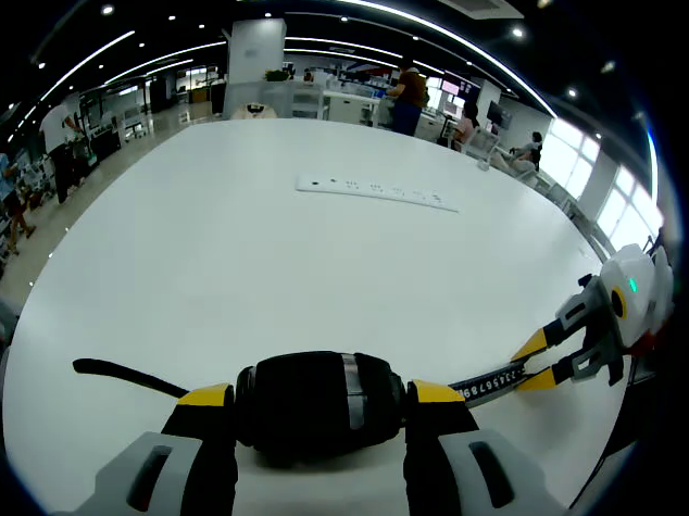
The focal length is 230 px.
Not the pixel distance, the real one: how far is pixel x=456, y=146 from the tape measure case at pixel x=318, y=402? A rough figure will do. Don't use digits.
three hundred thirty-one centimetres

What's the camera depth reading for pixel x=417, y=118? A rough figure will do. Don't use digits.
two hundred forty-five centimetres

Need to know if pixel x=456, y=146 is further from the camera than the tape measure case at pixel x=318, y=402. True or false?
true

Distance, pixel x=509, y=265 to pixel x=245, y=250? A rough figure will do. Don't use digits.
thirty-nine centimetres

Depth to pixel x=163, y=362, please. A rough figure will do. Don't use digits.
thirteen centimetres

What's the spatial distance between pixel x=205, y=253 and pixel x=417, y=118? A rough figure will do. Don't use digits.
three hundred six centimetres

